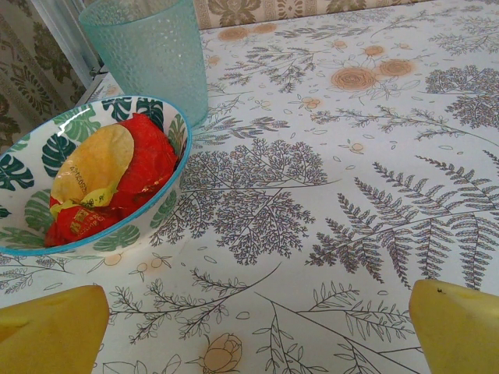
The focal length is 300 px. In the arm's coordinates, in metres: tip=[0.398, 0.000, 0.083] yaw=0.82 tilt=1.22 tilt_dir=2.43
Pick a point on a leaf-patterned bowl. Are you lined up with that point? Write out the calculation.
Leaf-patterned bowl: at (47, 226)
Going straight down, the gripper lands at: (277, 357)
Offset right in the image ~ -0.133 m
Offset up in the image ~ 0.070 m
Image right, in the arm's axes = (cos(yaw), sin(yaw)) = (cos(0.82), sin(0.82)) = (0.682, 0.731)
Image up, in the arm's axes = (-sin(yaw), cos(yaw)) = (-0.731, 0.682)
Move = offset right * image right + offset up * image up = -0.133 * (0.682, 0.731) + 0.070 * (-0.731, 0.682) = (-0.142, -0.049) m
Target = tip + move = (0.398, 0.000) + (-0.142, -0.049) = (0.256, -0.049) m
Length of the move = sqrt((-0.142)**2 + (-0.049)**2) = 0.150 m
Lined up (within 0.02 m)? 0.150 >= 0.02, so no
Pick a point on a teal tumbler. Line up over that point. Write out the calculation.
Teal tumbler: at (148, 47)
Going straight down, the gripper lands at: (277, 357)
Offset right in the image ~ -0.065 m
Offset up in the image ~ 0.161 m
Image right, in the arm's axes = (cos(yaw), sin(yaw)) = (cos(0.82), sin(0.82)) = (0.682, 0.731)
Image up, in the arm's axes = (-sin(yaw), cos(yaw)) = (-0.731, 0.682)
Move = offset right * image right + offset up * image up = -0.065 * (0.682, 0.731) + 0.161 * (-0.731, 0.682) = (-0.162, 0.062) m
Target = tip + move = (0.398, 0.000) + (-0.162, 0.062) = (0.236, 0.062) m
Length of the move = sqrt((-0.162)**2 + 0.062**2) = 0.173 m
Lined up to begin with (within 0.02 m)? 0.173 >= 0.02, so no
